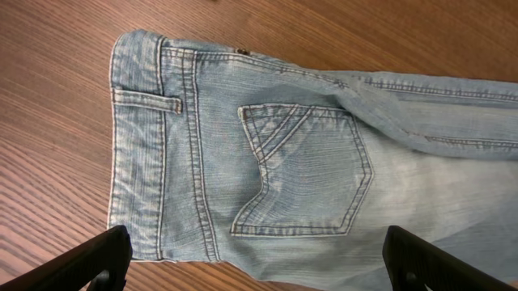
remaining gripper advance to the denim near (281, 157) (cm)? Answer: ~15.5 cm
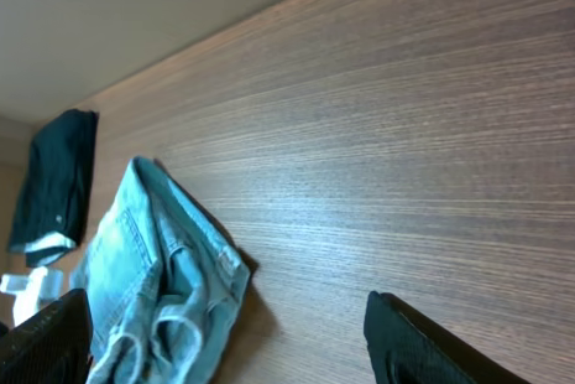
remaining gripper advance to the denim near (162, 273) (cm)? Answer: ~24.6 cm
